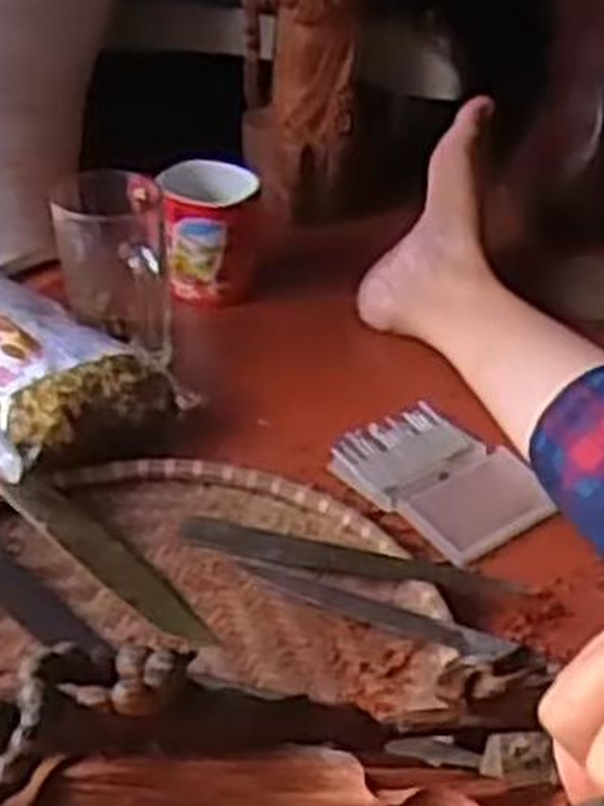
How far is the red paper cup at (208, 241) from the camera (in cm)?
94.1
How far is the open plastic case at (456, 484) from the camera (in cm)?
79.9
